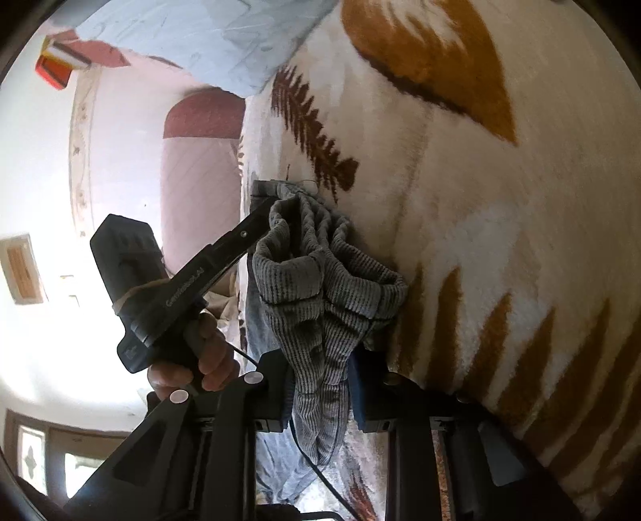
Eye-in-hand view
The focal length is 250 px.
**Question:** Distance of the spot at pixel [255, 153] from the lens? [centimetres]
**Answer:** 31.1 cm or so.

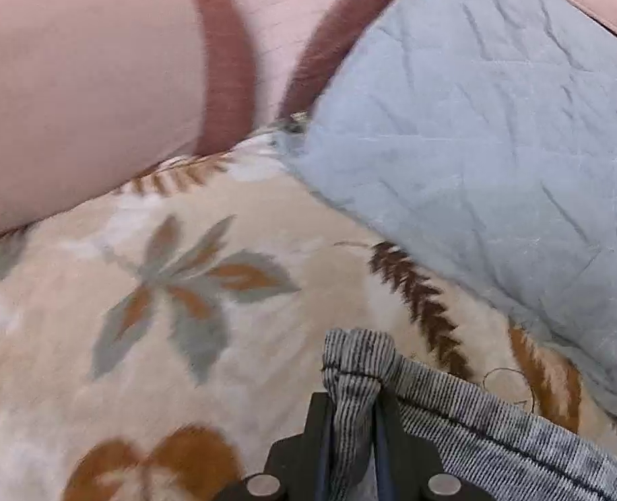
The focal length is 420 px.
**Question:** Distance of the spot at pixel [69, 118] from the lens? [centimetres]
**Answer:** 29.0 cm or so.

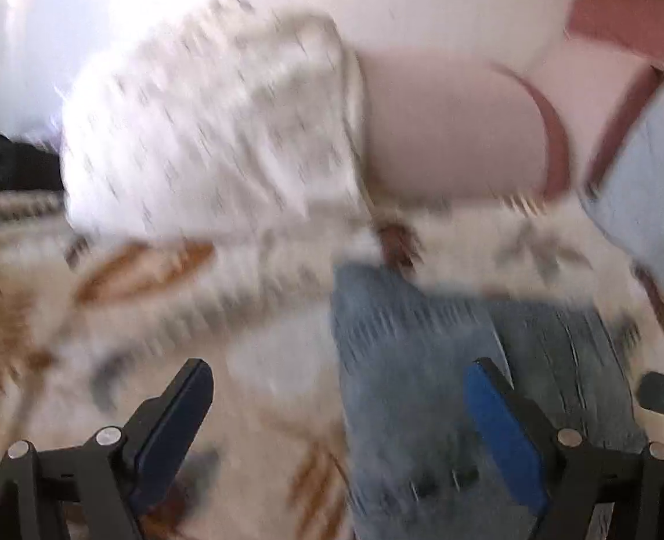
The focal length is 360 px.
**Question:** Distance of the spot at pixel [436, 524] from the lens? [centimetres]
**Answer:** 13.2 cm or so.

